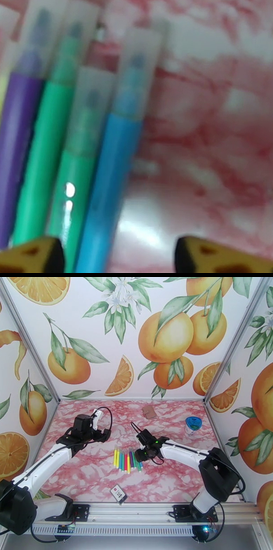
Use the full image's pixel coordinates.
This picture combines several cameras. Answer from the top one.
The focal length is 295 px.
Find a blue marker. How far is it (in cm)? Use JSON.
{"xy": [109, 187], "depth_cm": 12.0}
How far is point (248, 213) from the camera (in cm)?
12.6
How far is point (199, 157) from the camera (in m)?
0.126
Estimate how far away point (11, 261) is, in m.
0.070
